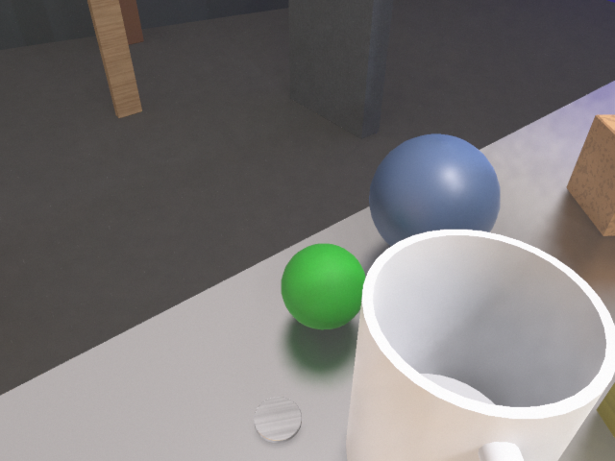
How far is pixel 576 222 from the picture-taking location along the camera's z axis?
1.013ft

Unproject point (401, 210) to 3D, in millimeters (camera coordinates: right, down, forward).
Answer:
(45, -9, 244)

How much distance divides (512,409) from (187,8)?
3.36 metres

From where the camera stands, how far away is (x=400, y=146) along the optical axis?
260mm

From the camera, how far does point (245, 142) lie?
6.610ft

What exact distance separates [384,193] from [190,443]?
141mm

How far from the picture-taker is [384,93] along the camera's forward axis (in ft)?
7.79

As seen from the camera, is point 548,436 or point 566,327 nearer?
point 548,436

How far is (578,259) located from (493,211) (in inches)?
2.93

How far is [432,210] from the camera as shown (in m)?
0.24

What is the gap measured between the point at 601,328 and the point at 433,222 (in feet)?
0.34

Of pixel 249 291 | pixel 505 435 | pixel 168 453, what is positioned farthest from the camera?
pixel 249 291

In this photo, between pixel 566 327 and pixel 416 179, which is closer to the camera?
pixel 566 327

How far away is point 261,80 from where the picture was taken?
97.59 inches

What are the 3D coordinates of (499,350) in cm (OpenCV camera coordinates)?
(7.3, 4.5, 19.4)

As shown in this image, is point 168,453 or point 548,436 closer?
point 548,436

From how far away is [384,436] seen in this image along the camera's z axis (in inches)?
5.91

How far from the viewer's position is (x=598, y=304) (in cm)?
14.7

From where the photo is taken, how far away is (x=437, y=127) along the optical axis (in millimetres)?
2128

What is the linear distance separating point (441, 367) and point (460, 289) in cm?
4.7

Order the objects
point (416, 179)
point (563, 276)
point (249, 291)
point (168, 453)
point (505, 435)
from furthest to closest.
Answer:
1. point (249, 291)
2. point (416, 179)
3. point (168, 453)
4. point (563, 276)
5. point (505, 435)

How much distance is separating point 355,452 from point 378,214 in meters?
0.12

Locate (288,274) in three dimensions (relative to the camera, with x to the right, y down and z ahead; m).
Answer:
(-0.008, 0.019, 0.227)
